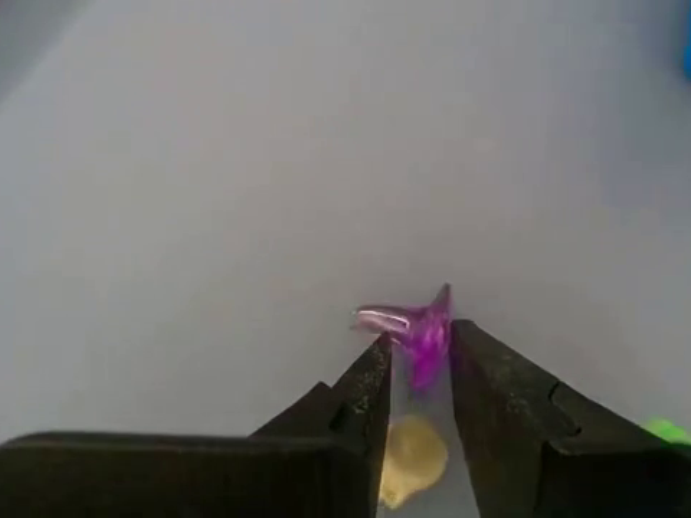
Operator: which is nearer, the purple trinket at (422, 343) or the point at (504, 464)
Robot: The point at (504, 464).
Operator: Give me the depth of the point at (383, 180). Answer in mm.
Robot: 120mm.
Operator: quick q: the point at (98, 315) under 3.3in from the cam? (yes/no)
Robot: No.
